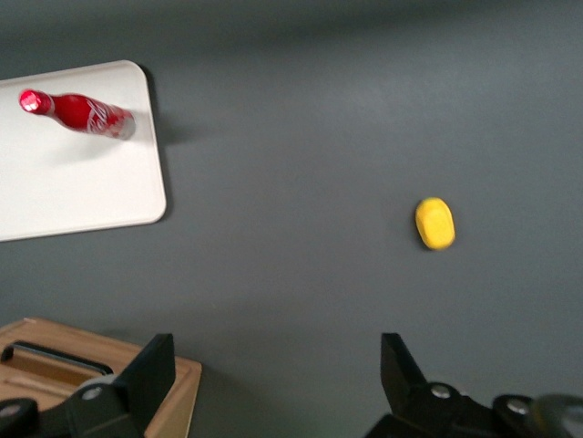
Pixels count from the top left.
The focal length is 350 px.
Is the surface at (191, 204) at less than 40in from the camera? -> yes
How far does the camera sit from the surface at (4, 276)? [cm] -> It's 63.3cm away.
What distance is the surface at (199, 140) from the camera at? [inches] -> Roughly 23.2in.
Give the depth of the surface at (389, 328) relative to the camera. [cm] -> Around 60.2cm.
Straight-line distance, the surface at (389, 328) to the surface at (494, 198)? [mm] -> approx 277mm
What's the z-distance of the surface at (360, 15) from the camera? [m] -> 0.556m, roughly.
